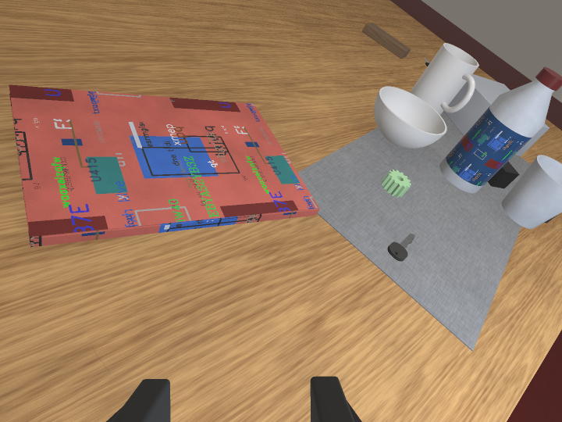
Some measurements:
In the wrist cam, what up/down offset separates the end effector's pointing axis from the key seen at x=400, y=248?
About 12 mm up.
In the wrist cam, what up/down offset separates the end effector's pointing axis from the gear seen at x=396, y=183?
About 83 mm up.
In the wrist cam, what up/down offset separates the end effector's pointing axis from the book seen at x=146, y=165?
About 92 mm up.
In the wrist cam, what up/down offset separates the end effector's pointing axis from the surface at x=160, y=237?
About 31 mm up.
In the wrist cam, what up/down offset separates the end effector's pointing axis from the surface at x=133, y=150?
About 105 mm up.
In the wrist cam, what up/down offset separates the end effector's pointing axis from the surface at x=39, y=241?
About 33 mm up.
